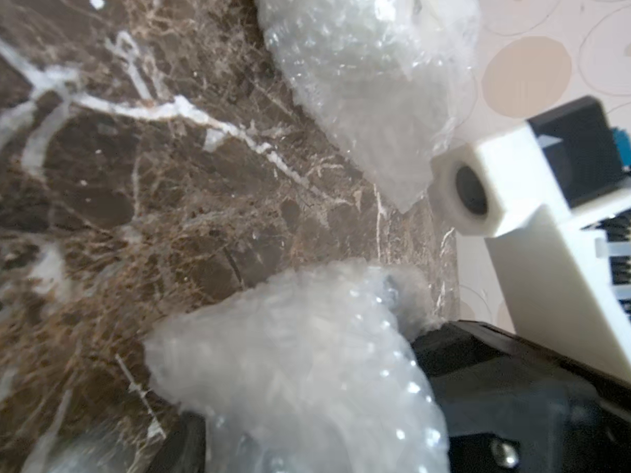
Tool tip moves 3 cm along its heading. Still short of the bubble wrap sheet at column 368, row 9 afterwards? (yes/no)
yes
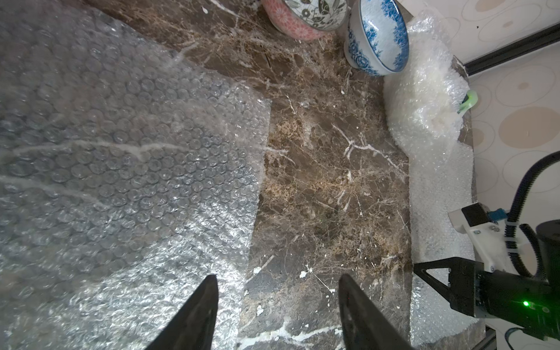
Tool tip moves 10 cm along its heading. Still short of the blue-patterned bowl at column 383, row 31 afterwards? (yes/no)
yes
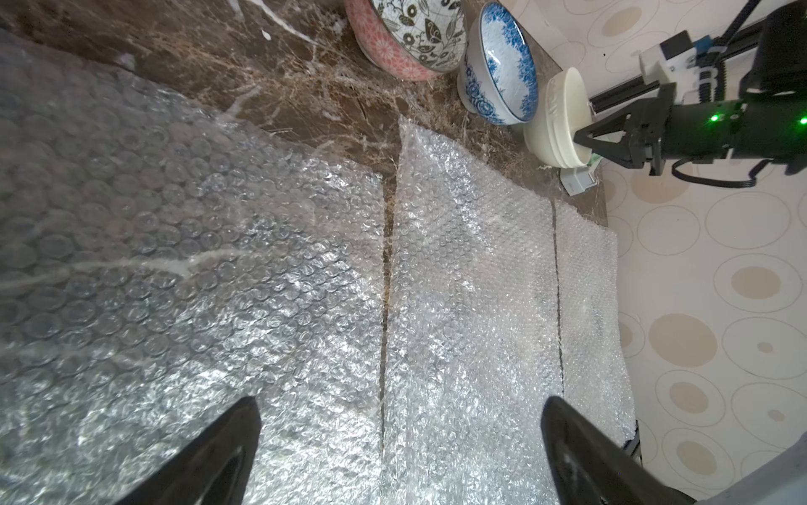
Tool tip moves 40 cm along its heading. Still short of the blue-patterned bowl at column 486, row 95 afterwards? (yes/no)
no
